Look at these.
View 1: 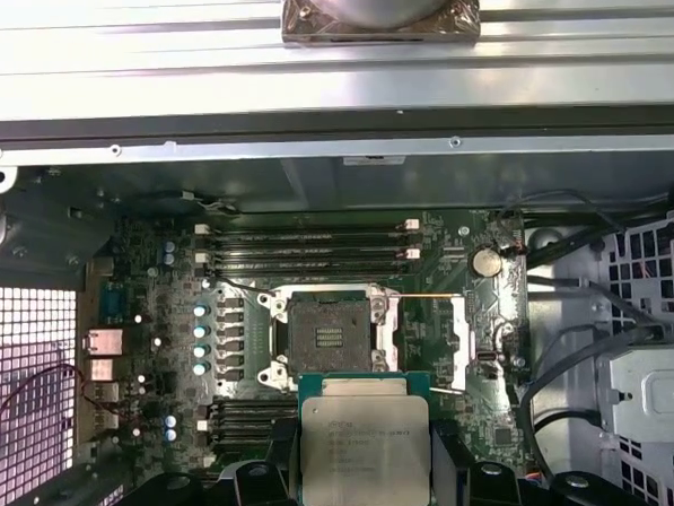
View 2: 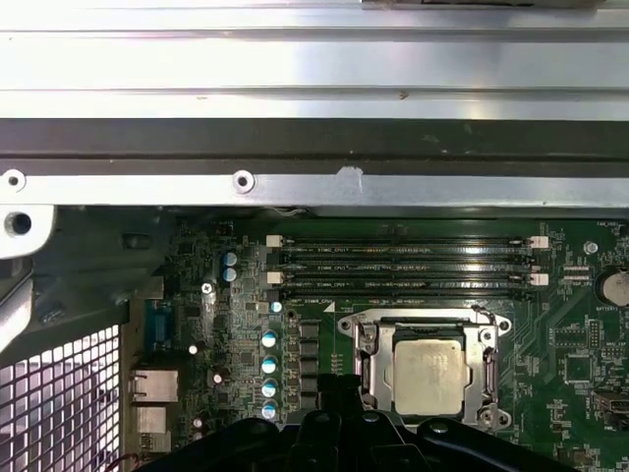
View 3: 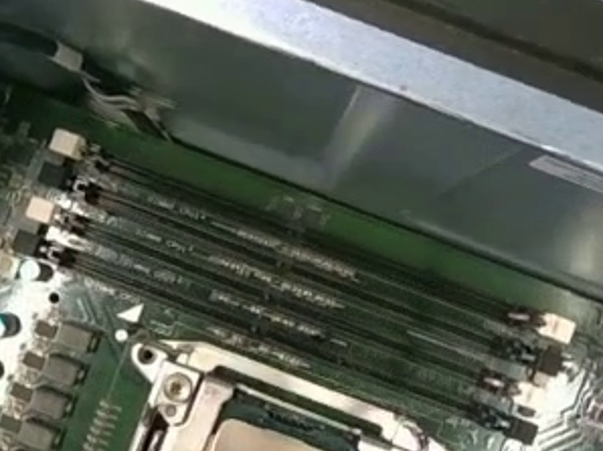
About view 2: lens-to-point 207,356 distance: 0.232 meters
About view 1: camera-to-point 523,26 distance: 0.354 meters
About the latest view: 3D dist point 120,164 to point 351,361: 0.090 meters
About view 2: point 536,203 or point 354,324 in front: point 536,203
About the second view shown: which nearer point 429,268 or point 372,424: point 372,424
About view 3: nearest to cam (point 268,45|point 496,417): point 268,45
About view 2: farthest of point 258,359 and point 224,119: point 258,359
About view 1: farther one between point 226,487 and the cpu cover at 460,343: the cpu cover at 460,343
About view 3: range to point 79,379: 0.233 meters
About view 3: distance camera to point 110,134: 0.241 meters
